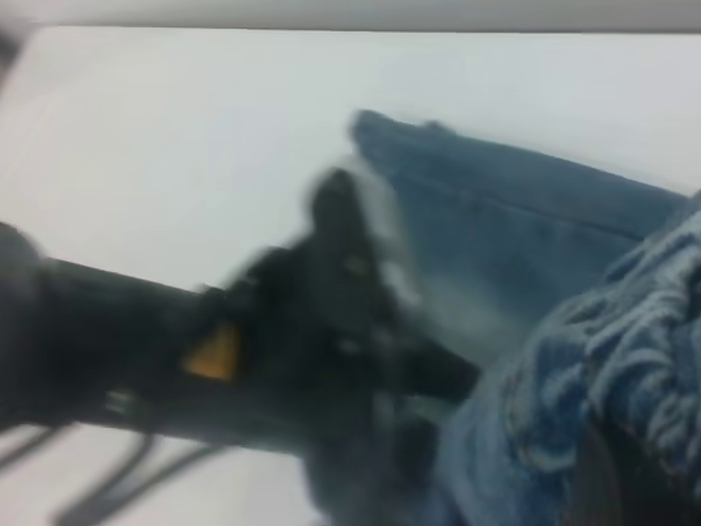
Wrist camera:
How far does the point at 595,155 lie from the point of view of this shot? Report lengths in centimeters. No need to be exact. 46 cm
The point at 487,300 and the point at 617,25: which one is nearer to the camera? the point at 487,300
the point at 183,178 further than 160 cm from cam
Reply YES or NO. NO
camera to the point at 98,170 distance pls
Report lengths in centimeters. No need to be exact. 81 cm
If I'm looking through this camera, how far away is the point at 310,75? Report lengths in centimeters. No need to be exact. 66 cm
